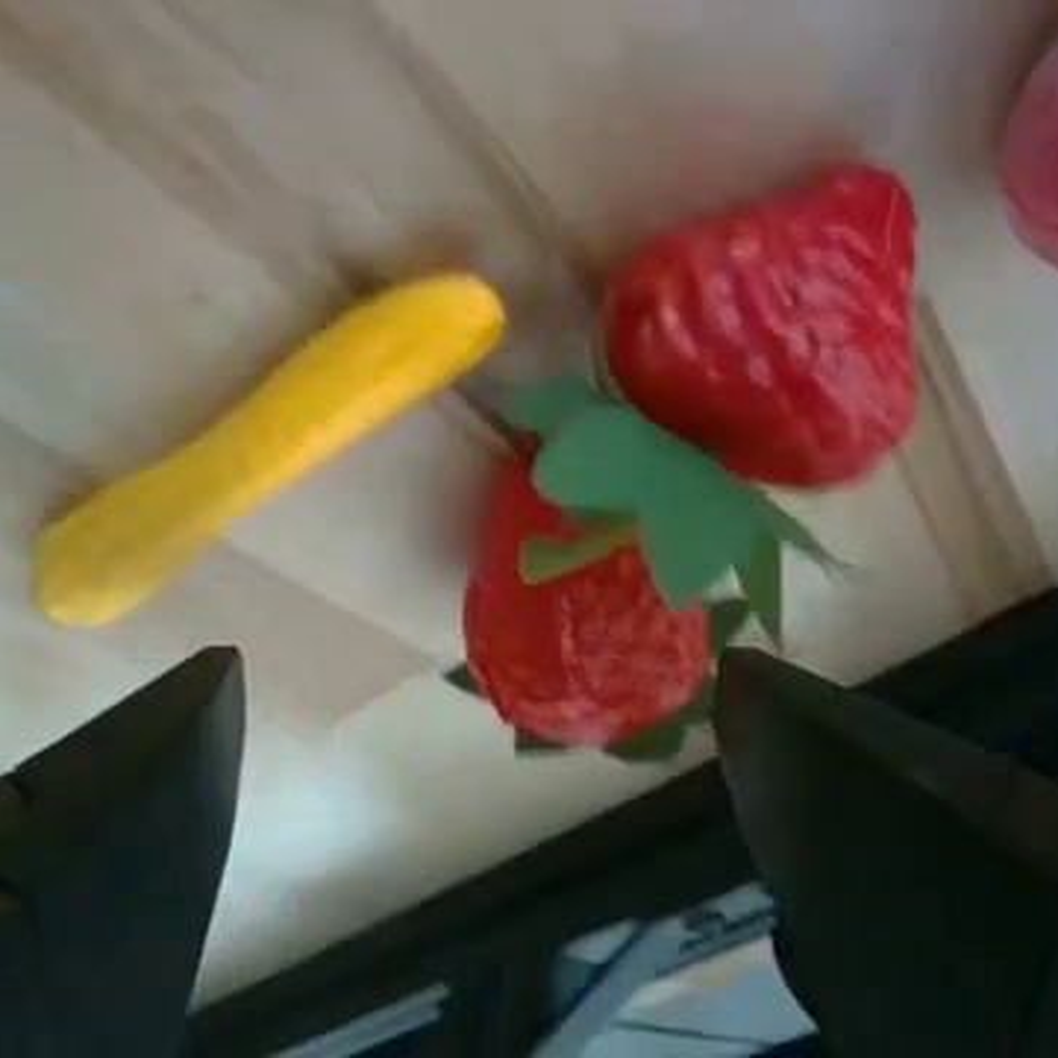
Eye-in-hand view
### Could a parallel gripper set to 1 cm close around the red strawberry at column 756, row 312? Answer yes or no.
No.

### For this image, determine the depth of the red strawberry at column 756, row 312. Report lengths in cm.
Approximately 9.8 cm.

